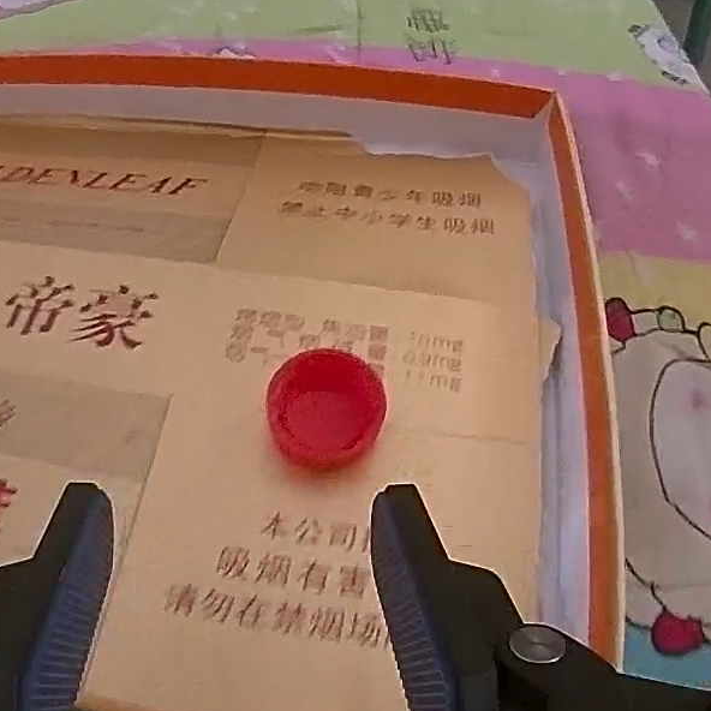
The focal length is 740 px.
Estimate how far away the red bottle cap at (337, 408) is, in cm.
18.7
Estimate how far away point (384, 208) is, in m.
0.26
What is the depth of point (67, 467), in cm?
19.3
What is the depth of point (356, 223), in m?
0.25
